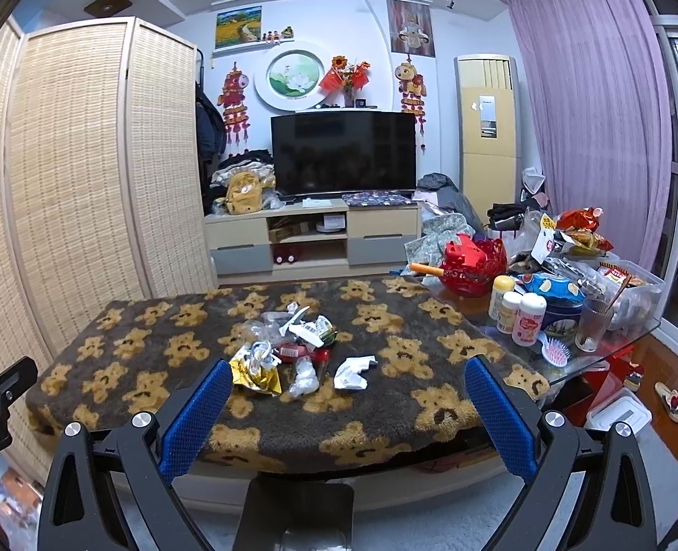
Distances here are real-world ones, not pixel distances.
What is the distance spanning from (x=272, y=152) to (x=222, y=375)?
2.224 m

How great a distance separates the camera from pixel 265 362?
42.3cm

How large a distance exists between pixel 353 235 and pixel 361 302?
3.790ft

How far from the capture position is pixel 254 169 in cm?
186.3

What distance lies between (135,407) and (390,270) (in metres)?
1.744

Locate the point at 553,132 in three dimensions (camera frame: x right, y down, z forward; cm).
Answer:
(155.4, -105.8, 145.5)

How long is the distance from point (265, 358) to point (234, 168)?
1.756m

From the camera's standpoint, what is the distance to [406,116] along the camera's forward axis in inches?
76.03

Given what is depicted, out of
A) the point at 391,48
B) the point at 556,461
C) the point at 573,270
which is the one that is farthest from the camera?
the point at 391,48

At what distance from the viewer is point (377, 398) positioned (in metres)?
0.417

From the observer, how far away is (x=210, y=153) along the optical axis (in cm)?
181.3

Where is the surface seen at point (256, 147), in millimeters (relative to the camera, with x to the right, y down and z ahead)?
(-665, -1028, 2065)

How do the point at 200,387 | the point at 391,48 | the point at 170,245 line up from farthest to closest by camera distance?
the point at 391,48 > the point at 170,245 > the point at 200,387

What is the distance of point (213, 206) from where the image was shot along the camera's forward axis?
1855mm

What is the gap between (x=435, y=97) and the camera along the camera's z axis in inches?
78.16

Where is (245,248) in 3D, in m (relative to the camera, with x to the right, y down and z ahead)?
(-0.614, -0.177, 1.812)

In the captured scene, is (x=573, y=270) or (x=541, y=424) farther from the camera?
(x=573, y=270)

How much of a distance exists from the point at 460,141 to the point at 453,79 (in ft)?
2.169

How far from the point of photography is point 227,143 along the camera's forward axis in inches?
79.87

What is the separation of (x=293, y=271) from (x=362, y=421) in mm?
1586

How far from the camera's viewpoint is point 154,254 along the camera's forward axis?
0.958 meters

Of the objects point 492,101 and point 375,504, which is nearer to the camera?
point 375,504

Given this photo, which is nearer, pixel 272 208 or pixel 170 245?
pixel 170 245
